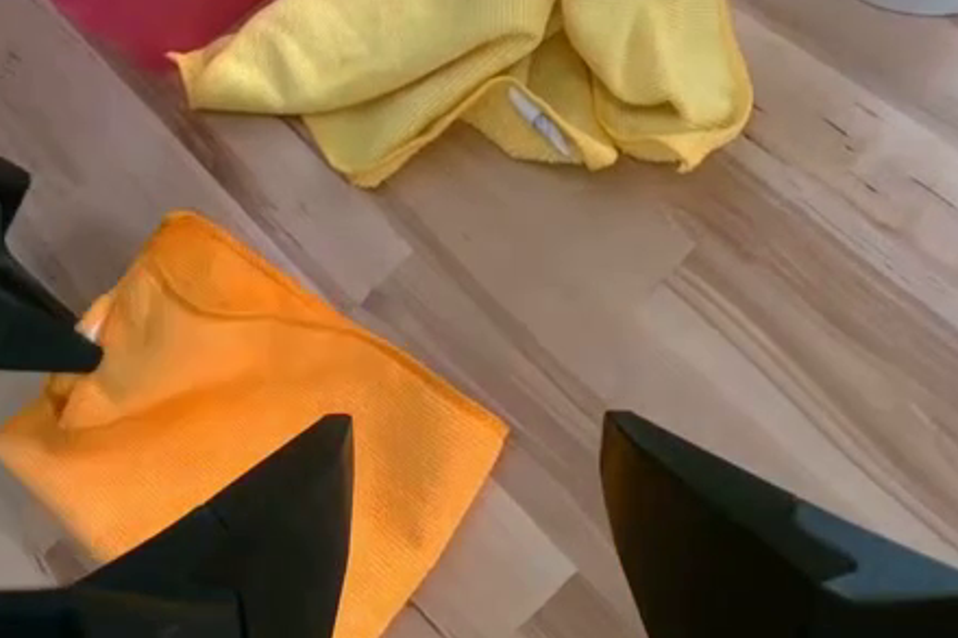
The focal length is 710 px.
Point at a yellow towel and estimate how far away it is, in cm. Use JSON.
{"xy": [543, 33], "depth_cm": 28.7}
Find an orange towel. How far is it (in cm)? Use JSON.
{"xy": [238, 360], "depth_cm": 31.6}
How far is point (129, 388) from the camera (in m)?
0.32
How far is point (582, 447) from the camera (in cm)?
27.9
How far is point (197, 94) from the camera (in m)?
0.35
